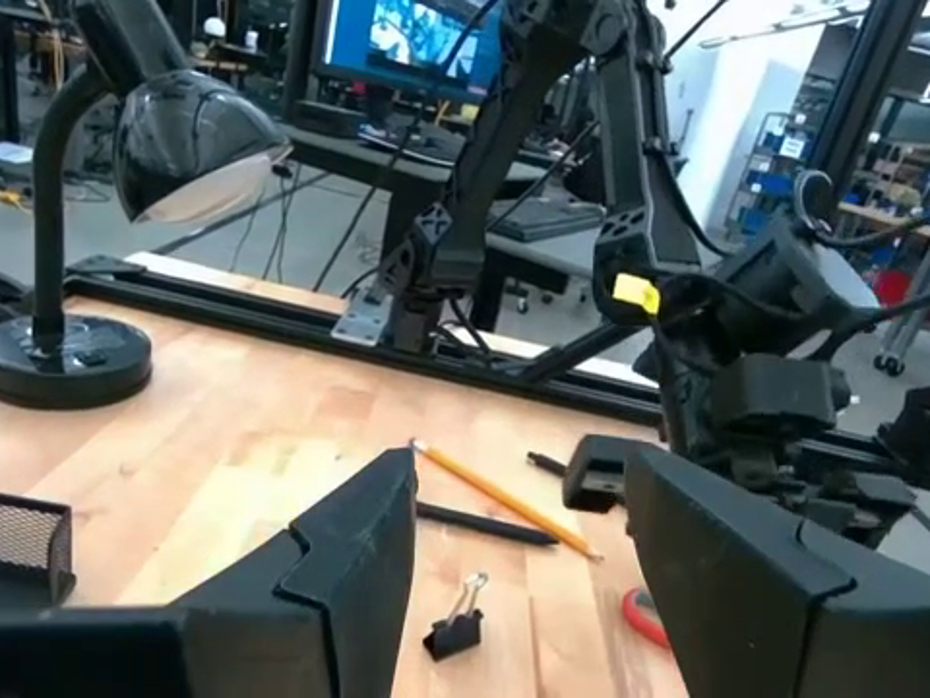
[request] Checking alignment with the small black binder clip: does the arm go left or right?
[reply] Hmm, left.
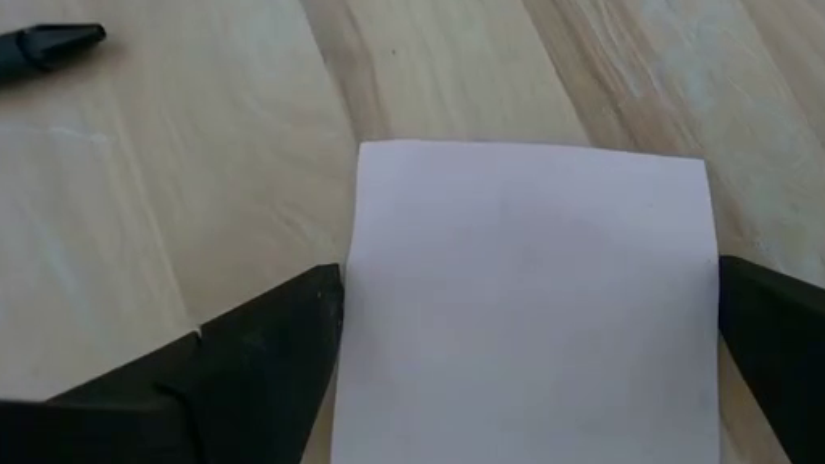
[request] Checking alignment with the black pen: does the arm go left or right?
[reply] Hmm, left.
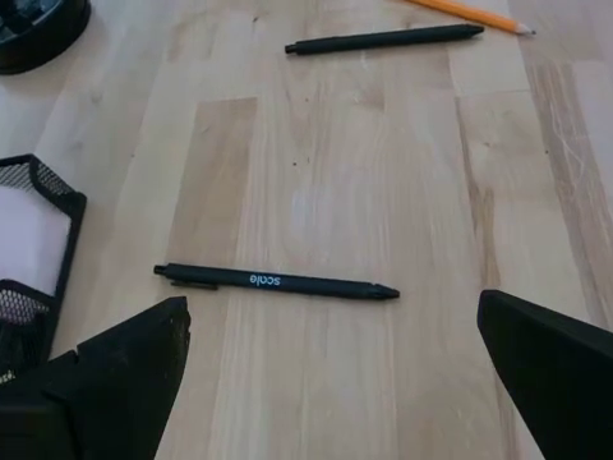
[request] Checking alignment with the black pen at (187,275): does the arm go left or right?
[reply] Hmm, left.
